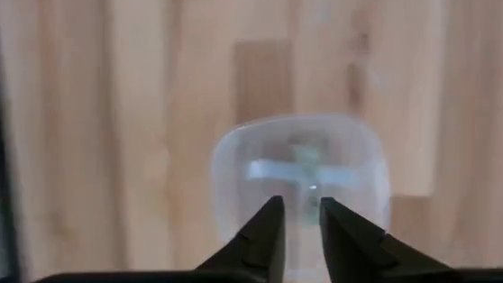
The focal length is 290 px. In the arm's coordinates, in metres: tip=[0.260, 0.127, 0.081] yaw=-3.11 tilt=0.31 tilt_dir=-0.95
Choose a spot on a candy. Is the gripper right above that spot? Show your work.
Candy: pixel (302, 164)
Spot straight below the gripper: (316, 171)
Gap right in the picture ≈ -0.010 m
Gap up in the picture ≈ 0.004 m
Picture right, in the arm's axes = (cos(yaw), sin(yaw)) = (cos(-3.11), sin(-3.11)) = (-1.000, -0.032)
Picture up, in the arm's axes = (-sin(yaw), cos(yaw)) = (0.032, -1.000)
Move = gap right × picture right + gap up × picture up = -0.010 × (-1.000, -0.032) + 0.004 × (0.032, -1.000) = (0.010, -0.004) m
New position = tip + move = (0.260, 0.127) + (0.010, -0.004) = (0.270, 0.123) m
Distance to move = √(0.010² + (-0.004)²) = 0.011 m
Lined up (within 0.02 m)? 0.011 < 0.02, so yes
